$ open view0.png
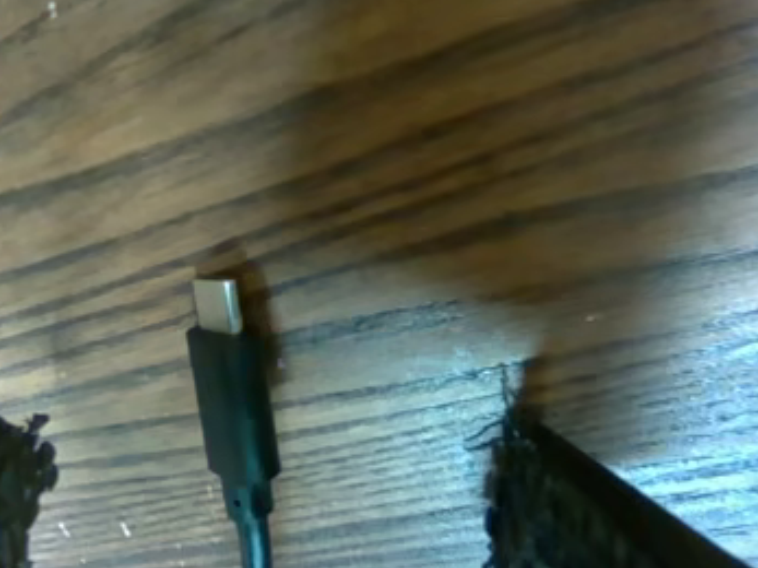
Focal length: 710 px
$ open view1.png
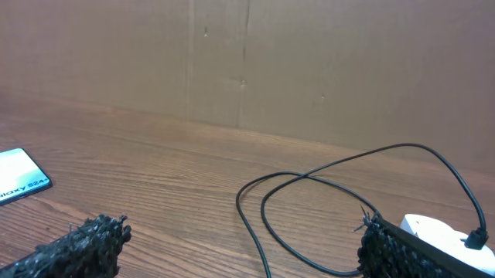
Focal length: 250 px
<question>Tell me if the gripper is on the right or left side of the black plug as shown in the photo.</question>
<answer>Left.</answer>
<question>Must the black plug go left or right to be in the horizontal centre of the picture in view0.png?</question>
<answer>Right.</answer>
